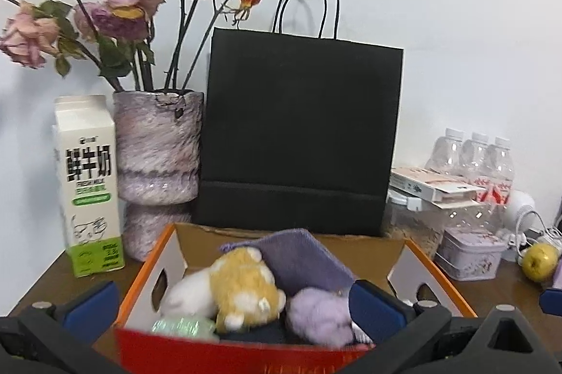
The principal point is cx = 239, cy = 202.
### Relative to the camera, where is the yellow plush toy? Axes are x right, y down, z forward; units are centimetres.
(1.1, 8.8, 29.3)

